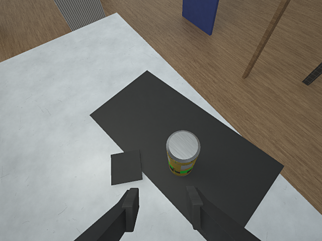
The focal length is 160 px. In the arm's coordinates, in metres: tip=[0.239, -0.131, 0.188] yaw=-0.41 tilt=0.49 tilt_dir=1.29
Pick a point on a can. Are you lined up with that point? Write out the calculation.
Can: pixel (182, 152)
Spot straight below the gripper: (170, 202)
Gap right in the image ~ 0.024 m
Gap up in the image ~ 0.065 m
Image right, in the arm's axes = (cos(yaw), sin(yaw)) = (cos(-0.41), sin(-0.41)) = (0.917, -0.399)
Image up, in the arm's axes = (-sin(yaw), cos(yaw)) = (0.399, 0.917)
Move = gap right * image right + gap up * image up = 0.024 * (0.917, -0.399) + 0.065 * (0.399, 0.917) = (0.048, 0.050) m
New position = tip + move = (0.239, -0.131) + (0.048, 0.050) = (0.287, -0.081) m
Distance to move = sqrt(0.048**2 + 0.050**2) = 0.069 m
Lined up (within 0.02 m)? 0.069 >= 0.02, so no
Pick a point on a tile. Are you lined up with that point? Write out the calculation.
Tile: pixel (126, 167)
Spot straight below the gripper: (170, 202)
Gap right in the image ~ -0.099 m
Gap up in the image ~ 0.075 m
Image right, in the arm's axes = (cos(yaw), sin(yaw)) = (cos(-0.41), sin(-0.41)) = (0.917, -0.399)
Image up, in the arm's axes = (-sin(yaw), cos(yaw)) = (0.399, 0.917)
Move = gap right * image right + gap up * image up = -0.099 * (0.917, -0.399) + 0.075 * (0.399, 0.917) = (-0.061, 0.108) m
New position = tip + move = (0.239, -0.131) + (-0.061, 0.108) = (0.178, -0.023) m
Distance to move = sqrt((-0.061)**2 + 0.108**2) = 0.124 m
Lined up (within 0.02 m)? 0.124 >= 0.02, so no
